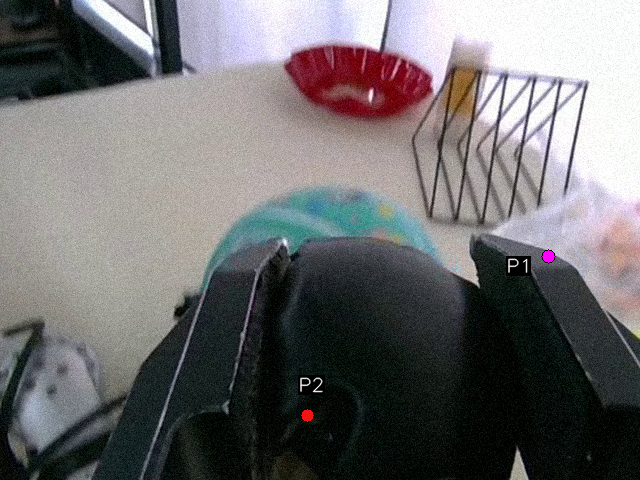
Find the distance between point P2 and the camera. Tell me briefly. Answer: The range from the camera to point P2 is 67 millimeters.
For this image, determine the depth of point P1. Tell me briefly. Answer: The camera sees point P1 at a depth of 75 millimeters.
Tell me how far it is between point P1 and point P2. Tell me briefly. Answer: Between point P1 and point P2, the distance is 41 millimeters.
